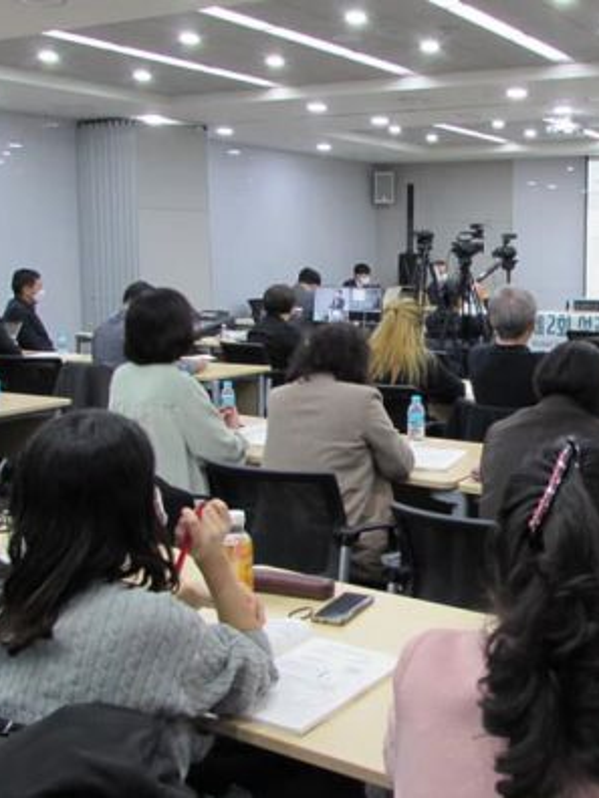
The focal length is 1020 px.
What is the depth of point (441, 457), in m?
3.816
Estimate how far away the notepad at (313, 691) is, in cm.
180.8
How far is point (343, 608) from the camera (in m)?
2.154
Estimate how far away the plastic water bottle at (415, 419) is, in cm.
432.8
